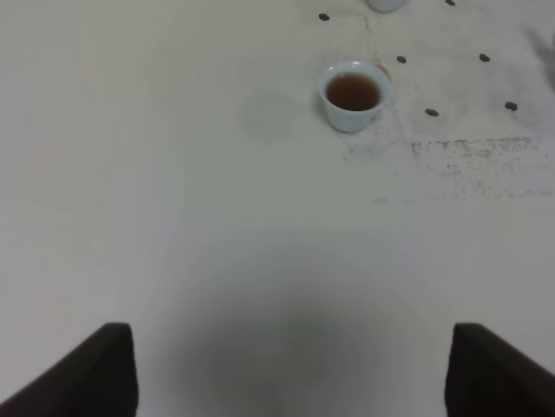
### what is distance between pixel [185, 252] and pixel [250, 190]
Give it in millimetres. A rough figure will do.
approximately 72 mm

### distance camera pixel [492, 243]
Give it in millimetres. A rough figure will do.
approximately 390 mm

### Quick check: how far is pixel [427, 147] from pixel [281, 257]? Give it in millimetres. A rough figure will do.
approximately 160 mm

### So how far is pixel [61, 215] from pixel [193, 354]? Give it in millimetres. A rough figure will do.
approximately 150 mm

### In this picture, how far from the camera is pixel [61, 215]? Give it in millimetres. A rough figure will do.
approximately 398 mm

